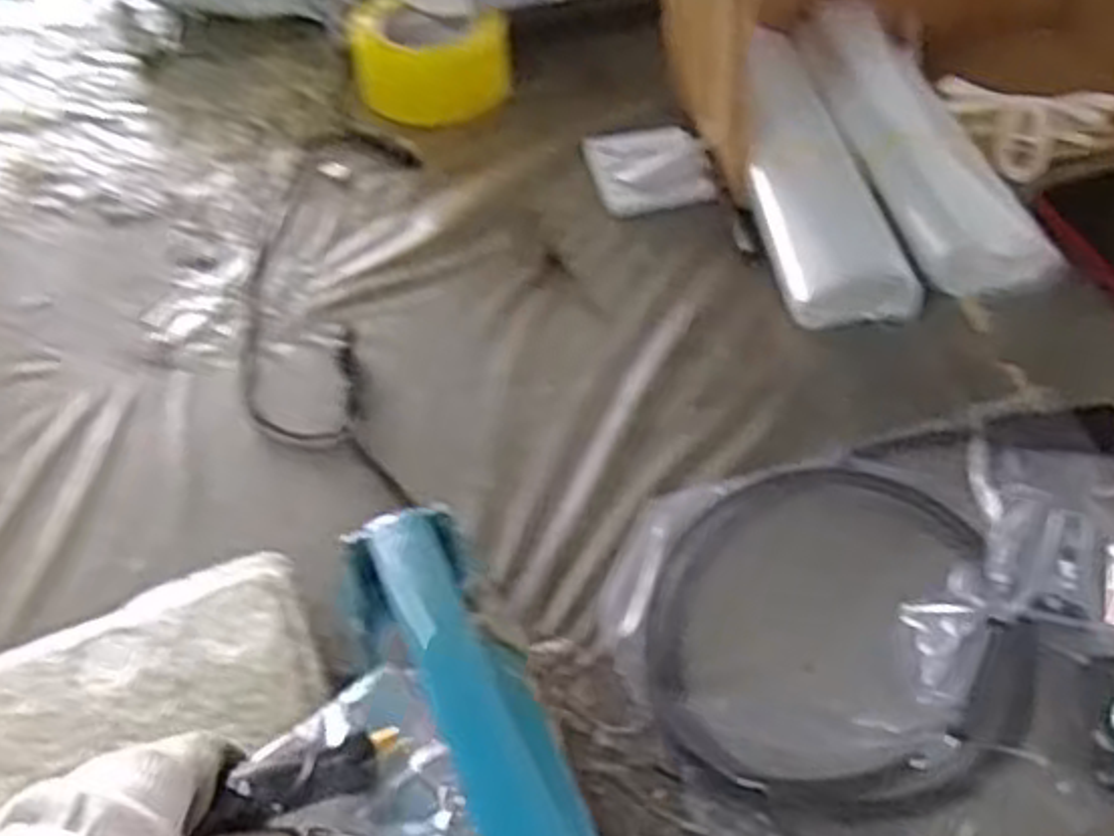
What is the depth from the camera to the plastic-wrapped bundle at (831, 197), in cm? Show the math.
Edge pixels: (756, 30), (908, 319)
Actual size across the line of sight ≈ 23.0 cm
Size in pixels = √((908 − 756)² + (319 − 30)²) = 327 px
Focal length ≈ 1240 px
Depth = focal length × actual size ÷ size in pixels = 1240 × 23.0 ÷ 327 = 87.2 cm
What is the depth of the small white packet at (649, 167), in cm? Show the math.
Edge pixels: (592, 181), (708, 157)
Actual size across the line of sight ≈ 8.7 cm
Size in pixels = √((708 − 592)² + (181 − 157)²) = 118 px
Depth = focal length × actual size ÷ size in pixels = 1240 × 8.7 ÷ 118 = 91.4 cm
